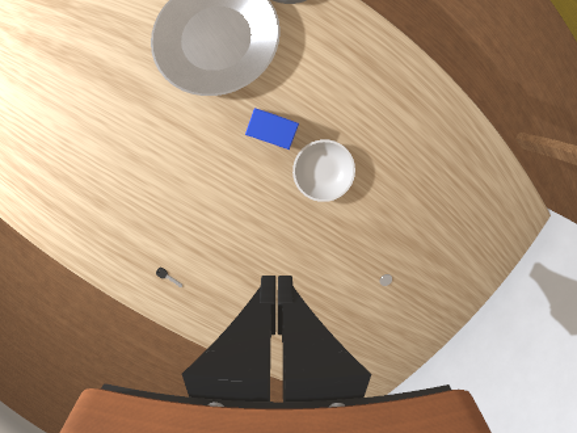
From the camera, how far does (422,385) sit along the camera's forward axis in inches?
20.26

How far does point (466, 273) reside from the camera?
471 mm

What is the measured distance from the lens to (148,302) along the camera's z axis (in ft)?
1.498

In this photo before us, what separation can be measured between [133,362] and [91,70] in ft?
6.199

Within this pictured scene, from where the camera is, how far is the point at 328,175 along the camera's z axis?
0.396 meters

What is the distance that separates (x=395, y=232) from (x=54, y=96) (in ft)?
1.894

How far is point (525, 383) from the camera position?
0.322 metres

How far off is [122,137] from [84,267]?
0.810 feet

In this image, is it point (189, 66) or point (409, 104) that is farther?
point (409, 104)

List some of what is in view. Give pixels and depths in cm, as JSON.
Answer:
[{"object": "key", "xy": [164, 274], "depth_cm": 43.6}, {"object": "coin", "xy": [386, 280], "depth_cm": 46.1}, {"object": "block", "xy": [272, 129], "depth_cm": 33.7}, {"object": "plate", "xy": [215, 37], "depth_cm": 32.4}, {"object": "bowl", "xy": [324, 171], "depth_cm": 39.3}]

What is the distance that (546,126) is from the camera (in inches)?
46.74

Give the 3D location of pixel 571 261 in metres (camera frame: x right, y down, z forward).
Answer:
(0.521, 0.068, 0.357)

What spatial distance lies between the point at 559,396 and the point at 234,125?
64.0 cm

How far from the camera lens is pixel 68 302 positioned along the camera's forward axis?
1409 mm

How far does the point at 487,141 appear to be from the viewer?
15.34 inches

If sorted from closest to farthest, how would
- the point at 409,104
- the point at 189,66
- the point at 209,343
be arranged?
the point at 189,66 < the point at 409,104 < the point at 209,343

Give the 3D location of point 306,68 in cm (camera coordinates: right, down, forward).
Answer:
(2.5, -19.2, 35.0)
